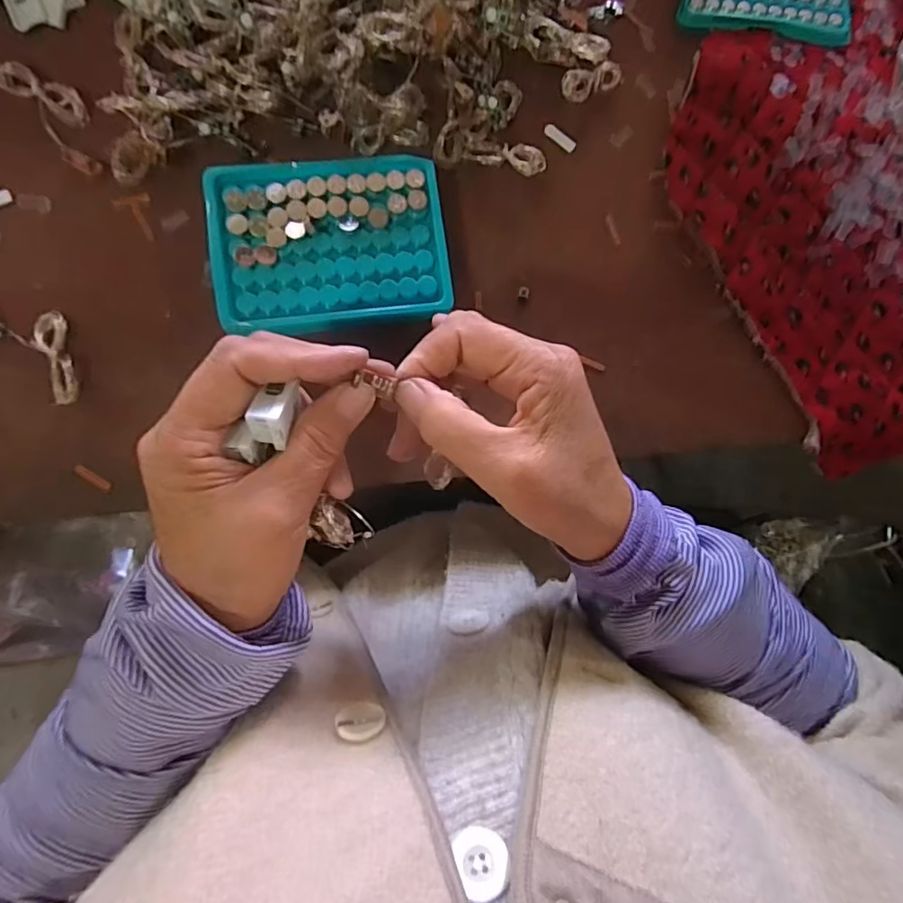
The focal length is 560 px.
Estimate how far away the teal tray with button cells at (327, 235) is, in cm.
34.4
